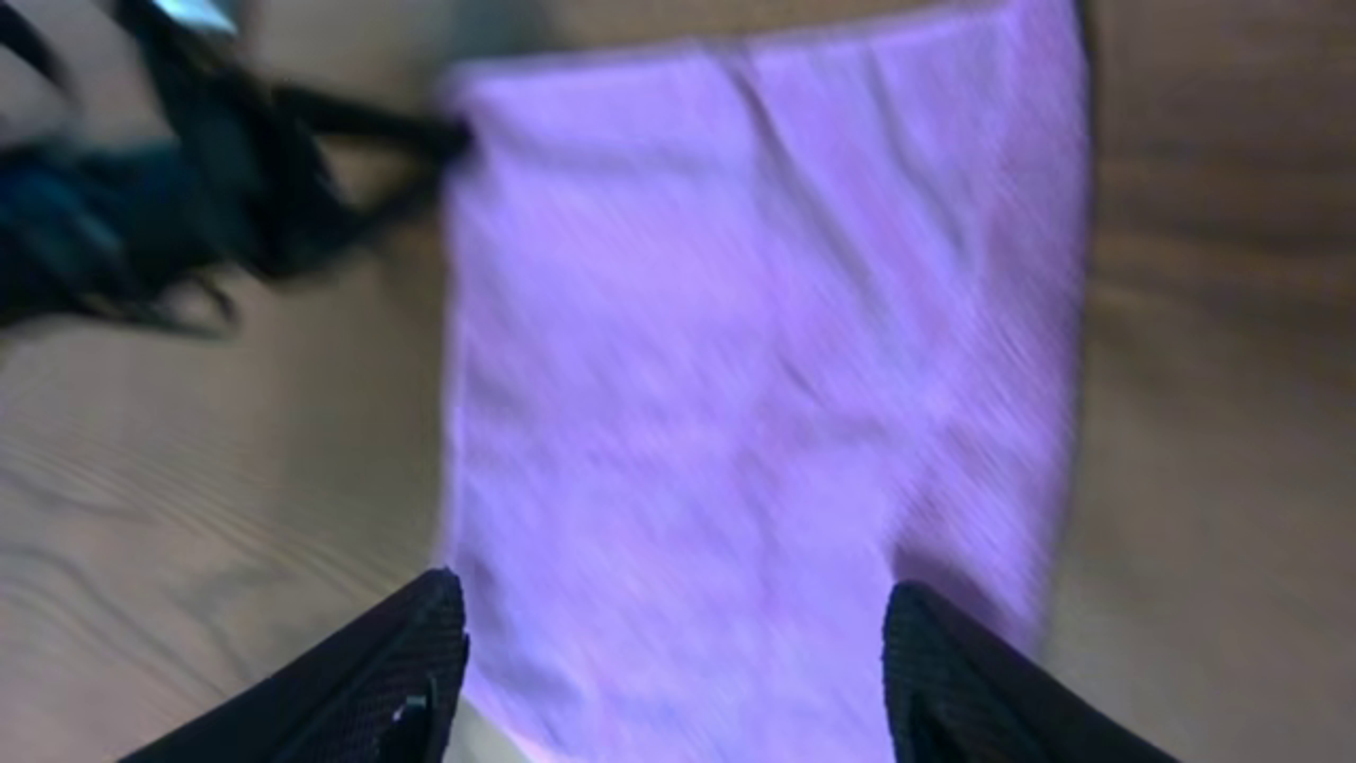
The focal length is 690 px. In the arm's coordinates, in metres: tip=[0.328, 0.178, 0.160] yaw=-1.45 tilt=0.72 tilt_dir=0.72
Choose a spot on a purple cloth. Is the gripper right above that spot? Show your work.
Purple cloth: at (770, 219)
Going straight down, the gripper lands at: (881, 540)
Gap right in the image: about -0.039 m
Gap up in the image: about 0.126 m
Image right, in the arm's axes = (cos(yaw), sin(yaw)) = (cos(-1.45), sin(-1.45)) = (0.121, -0.993)
Image up, in the arm's axes = (-sin(yaw), cos(yaw)) = (0.993, 0.121)
Move = gap right * image right + gap up * image up = -0.039 * (0.121, -0.993) + 0.126 * (0.993, 0.121) = (0.120, 0.054) m
Target = tip + move = (0.328, 0.178) + (0.120, 0.054) = (0.448, 0.232) m
Length of the move = sqrt(0.120^2 + 0.054^2) = 0.132 m
Lined up (within 0.02 m)? 0.132 >= 0.02, so no
